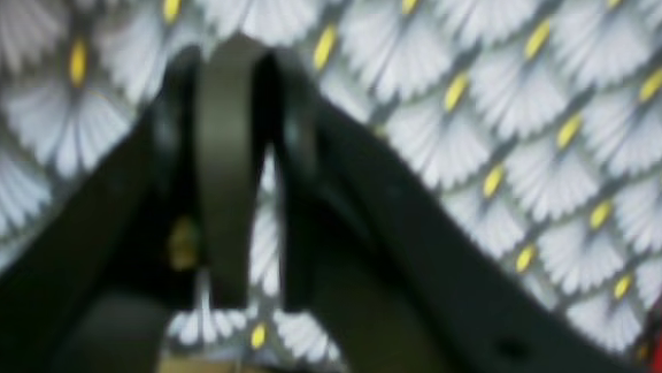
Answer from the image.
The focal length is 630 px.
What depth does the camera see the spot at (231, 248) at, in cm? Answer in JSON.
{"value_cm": 9.6}
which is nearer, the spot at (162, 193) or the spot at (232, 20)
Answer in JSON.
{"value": "spot at (162, 193)"}
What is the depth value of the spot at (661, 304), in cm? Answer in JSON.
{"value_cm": 22.5}
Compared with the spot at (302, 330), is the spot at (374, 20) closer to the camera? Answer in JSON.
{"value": true}
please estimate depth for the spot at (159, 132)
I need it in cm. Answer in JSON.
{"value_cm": 8.9}
